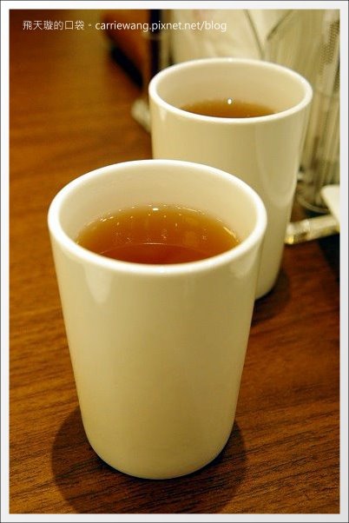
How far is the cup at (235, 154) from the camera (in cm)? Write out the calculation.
Edge pixels: (256, 61), (256, 299)
Real size ≈ 11.9 cm
Size in pixels = 299 - 61 = 238 px
Focal length ≈ 700 px
Depth = focal length · real size / size in pixels = 700 · 11.9 / 238 = 35.0 cm
